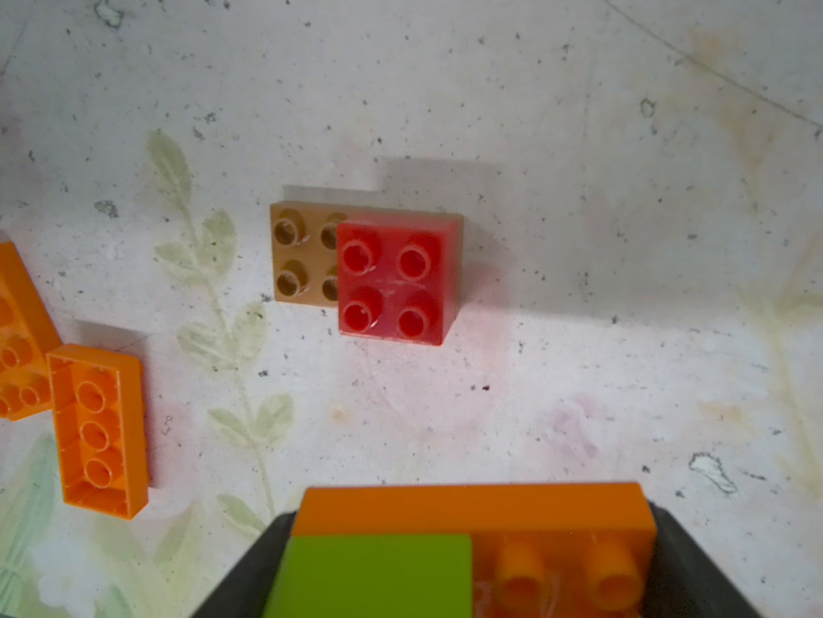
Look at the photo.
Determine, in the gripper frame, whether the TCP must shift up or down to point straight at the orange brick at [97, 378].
down
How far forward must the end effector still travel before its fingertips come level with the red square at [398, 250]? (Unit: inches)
2.3
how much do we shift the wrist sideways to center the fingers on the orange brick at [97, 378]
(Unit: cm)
left 14.3
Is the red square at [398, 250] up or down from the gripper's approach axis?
up
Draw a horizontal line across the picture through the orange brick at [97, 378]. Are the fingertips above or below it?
Below
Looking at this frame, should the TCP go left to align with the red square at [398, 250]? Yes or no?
Yes
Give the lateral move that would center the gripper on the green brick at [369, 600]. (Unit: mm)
left 15
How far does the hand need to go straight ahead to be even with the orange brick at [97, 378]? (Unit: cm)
8.3
